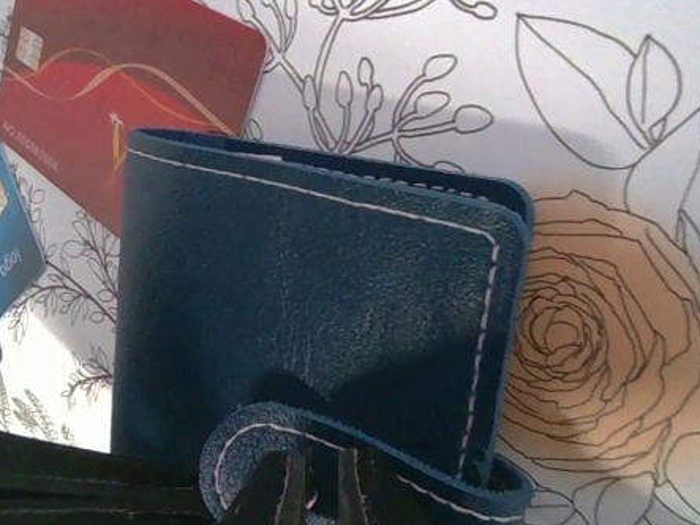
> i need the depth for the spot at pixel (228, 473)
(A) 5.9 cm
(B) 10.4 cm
B
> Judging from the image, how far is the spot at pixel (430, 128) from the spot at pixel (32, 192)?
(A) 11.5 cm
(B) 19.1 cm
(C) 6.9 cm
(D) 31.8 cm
A
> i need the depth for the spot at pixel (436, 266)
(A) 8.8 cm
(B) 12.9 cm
A
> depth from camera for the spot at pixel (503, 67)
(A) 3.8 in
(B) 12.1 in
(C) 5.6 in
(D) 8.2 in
A
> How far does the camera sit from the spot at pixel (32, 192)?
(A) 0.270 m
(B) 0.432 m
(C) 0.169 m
C
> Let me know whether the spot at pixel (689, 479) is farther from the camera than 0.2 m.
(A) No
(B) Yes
A
